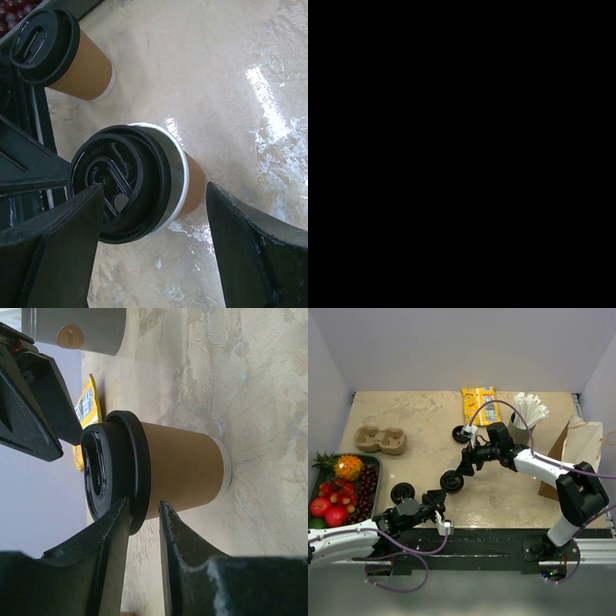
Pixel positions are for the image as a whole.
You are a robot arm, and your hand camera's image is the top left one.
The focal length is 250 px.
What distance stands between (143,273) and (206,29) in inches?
11.14

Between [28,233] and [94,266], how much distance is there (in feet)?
0.848

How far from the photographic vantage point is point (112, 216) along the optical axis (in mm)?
172

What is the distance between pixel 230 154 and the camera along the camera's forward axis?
0.252 m

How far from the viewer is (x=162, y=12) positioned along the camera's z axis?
32.3 centimetres

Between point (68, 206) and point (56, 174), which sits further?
point (56, 174)

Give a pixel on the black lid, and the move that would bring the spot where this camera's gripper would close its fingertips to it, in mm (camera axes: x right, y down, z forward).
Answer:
[119,183], offset (-24, 0, 25)

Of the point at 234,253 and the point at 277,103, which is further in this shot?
the point at 277,103

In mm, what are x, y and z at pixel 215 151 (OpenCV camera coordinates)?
(63, -3, 260)

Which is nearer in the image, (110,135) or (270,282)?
(270,282)

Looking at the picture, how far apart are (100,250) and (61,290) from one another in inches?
9.21

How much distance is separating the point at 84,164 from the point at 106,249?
15.3 cm

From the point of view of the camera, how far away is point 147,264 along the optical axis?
27.2cm

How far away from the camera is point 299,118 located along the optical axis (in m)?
0.228

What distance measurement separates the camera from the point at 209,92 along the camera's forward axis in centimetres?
27.4

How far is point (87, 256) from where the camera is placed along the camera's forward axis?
4.48 inches

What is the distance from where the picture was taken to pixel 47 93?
401 mm

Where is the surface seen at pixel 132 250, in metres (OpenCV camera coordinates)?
(-0.024, 0.109, 0.284)
